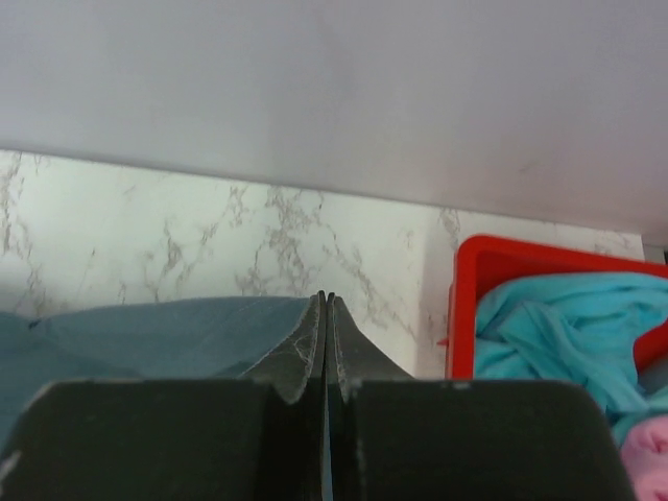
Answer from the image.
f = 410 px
* **pixel 545,196 depth:** 14 in
* **depth of pixel 118,190:** 15 in
* **farthest of pixel 460,316 and pixel 272,436:** Pixel 460,316
* **closer one (pixel 113,165, pixel 55,467):** Pixel 55,467
